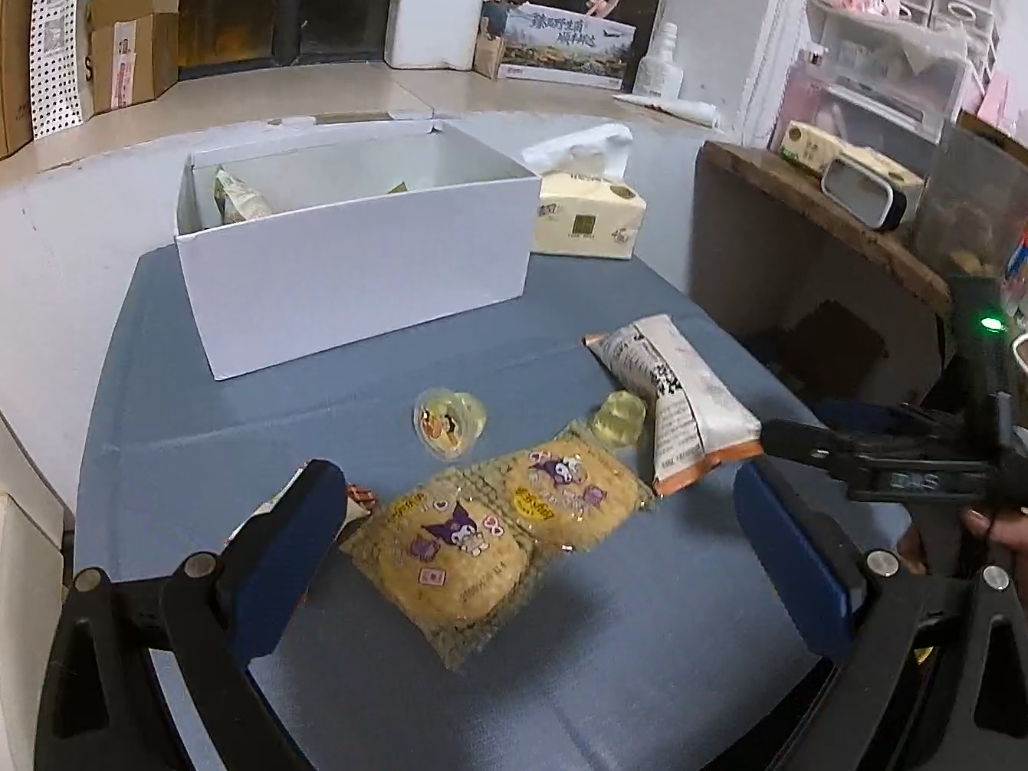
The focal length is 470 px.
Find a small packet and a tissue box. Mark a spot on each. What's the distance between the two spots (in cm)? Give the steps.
Small packet: pixel (566, 489), depth ~ 25.9 cm
Tissue box: pixel (588, 215), depth ~ 49.6 cm
Difference in the image plane ~ 21.5 cm
Depth difference = 49.6 - 25.9 = 23.7 cm
Total distance = sqrt(difference in the image plane**2 + depth difference**2) = sqrt(21.5**2 + 23.7**2) = 32.0 cm
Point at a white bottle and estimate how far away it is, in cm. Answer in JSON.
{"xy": [660, 77], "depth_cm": 81.7}
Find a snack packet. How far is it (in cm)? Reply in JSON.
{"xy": [703, 430], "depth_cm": 27.2}
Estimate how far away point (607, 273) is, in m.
0.51
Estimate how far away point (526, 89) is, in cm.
73.2
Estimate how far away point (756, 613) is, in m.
0.22
